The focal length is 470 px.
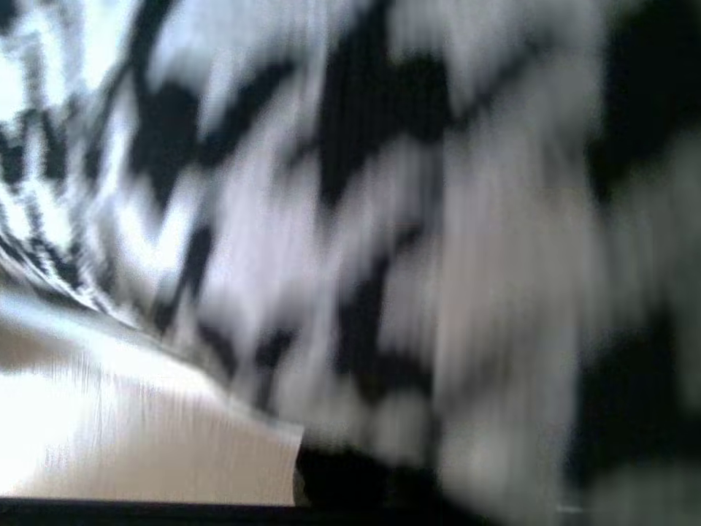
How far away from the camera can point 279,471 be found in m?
0.325

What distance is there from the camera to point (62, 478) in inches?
18.91

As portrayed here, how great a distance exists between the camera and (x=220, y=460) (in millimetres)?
354

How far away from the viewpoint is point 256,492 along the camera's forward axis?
33.8 centimetres

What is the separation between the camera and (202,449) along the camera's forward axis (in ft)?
1.192

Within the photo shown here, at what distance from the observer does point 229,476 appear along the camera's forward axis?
0.350m
